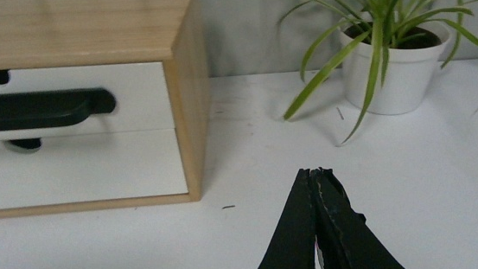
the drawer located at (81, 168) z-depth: 39.0 cm
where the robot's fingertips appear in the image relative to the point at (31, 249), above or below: Above
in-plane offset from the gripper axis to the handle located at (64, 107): Left by 19.8 cm and down by 9.7 cm
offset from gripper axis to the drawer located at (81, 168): Left by 22.1 cm and down by 19.4 cm
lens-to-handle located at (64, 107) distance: 31.8 cm
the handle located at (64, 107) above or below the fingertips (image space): Above
